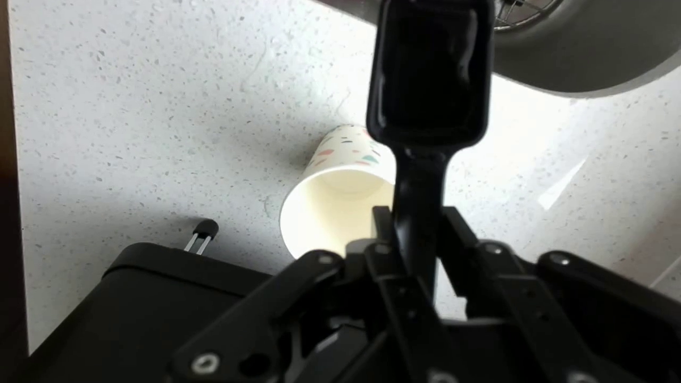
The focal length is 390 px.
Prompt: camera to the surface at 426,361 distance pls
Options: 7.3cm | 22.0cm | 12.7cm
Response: 7.3cm

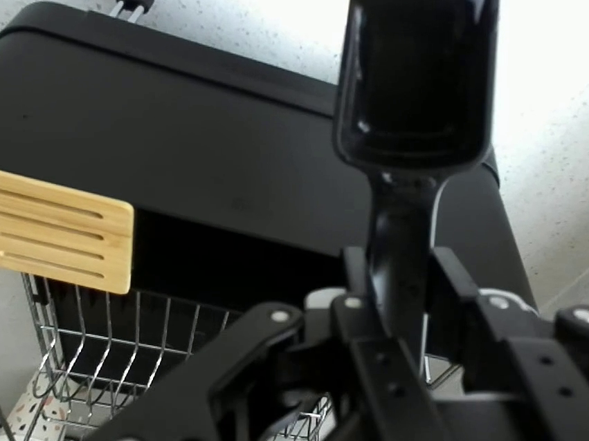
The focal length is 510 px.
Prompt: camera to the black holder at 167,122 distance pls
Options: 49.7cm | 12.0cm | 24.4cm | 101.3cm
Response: 24.4cm

